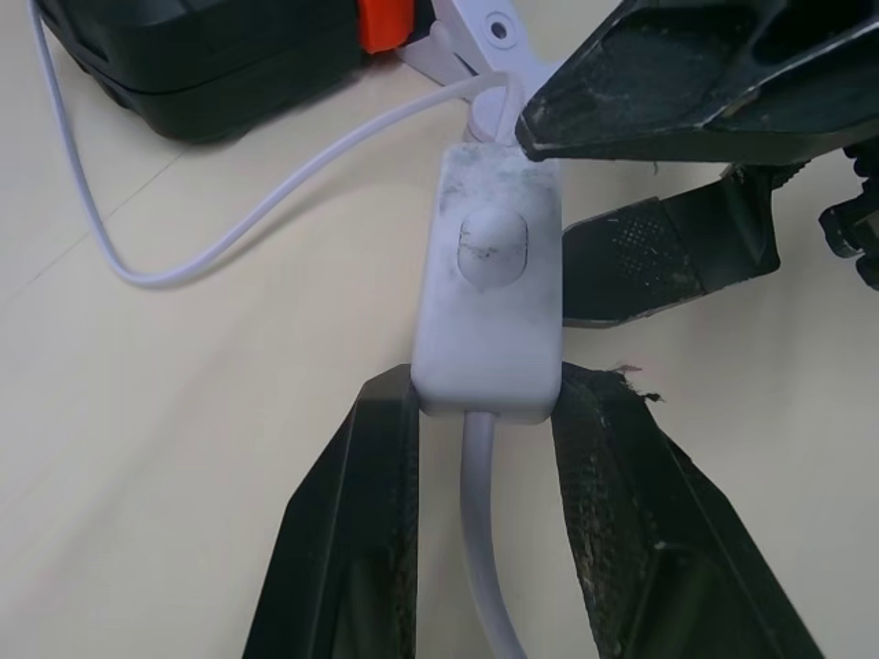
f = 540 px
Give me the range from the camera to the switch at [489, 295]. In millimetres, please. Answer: 93 millimetres
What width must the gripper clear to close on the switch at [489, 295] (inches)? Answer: 0.9 inches
